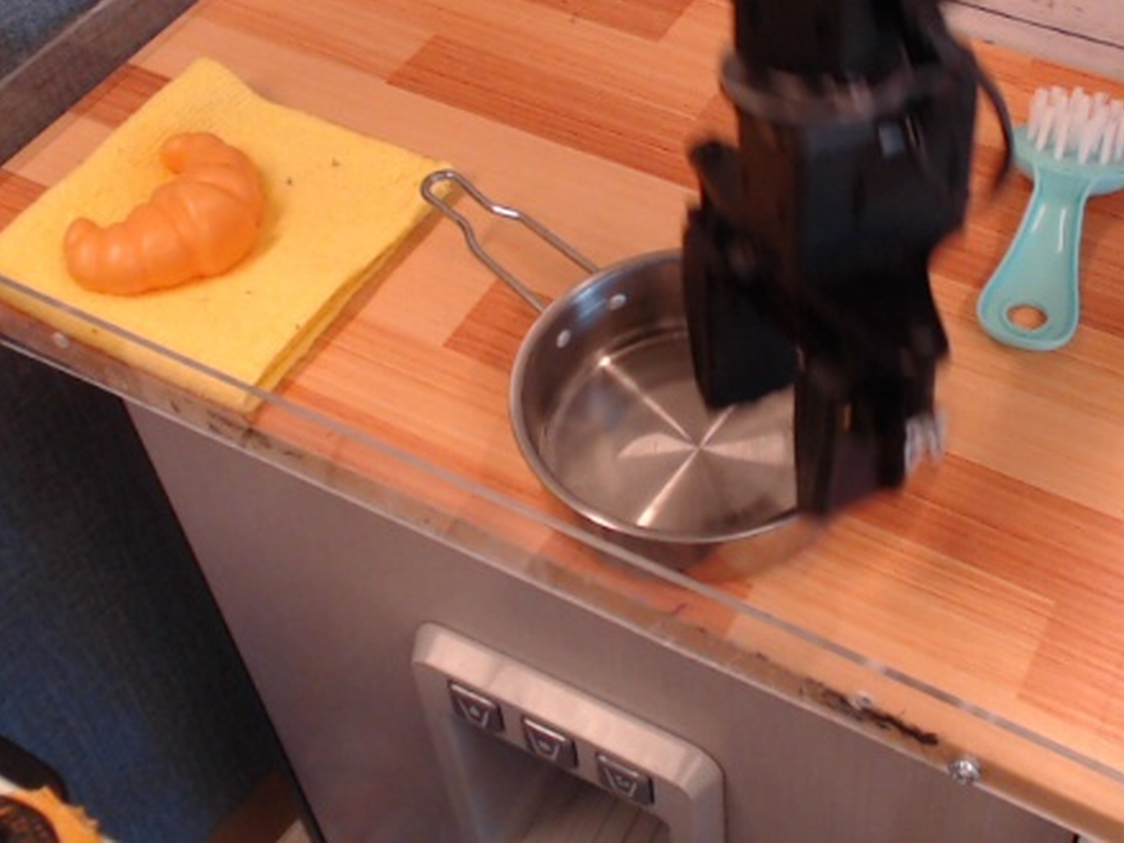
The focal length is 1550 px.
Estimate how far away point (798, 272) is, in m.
0.342
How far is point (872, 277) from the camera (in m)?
0.342
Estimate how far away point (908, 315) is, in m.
0.330
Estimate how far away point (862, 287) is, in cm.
33.9
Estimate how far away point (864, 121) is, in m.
0.327
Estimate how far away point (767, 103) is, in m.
0.317
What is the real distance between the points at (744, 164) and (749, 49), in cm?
3.5
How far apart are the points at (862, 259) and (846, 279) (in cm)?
0.9
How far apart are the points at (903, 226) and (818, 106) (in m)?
0.047
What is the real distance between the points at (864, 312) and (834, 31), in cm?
6.1
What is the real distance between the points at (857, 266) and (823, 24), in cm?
6.1
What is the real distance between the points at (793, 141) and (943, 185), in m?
0.043
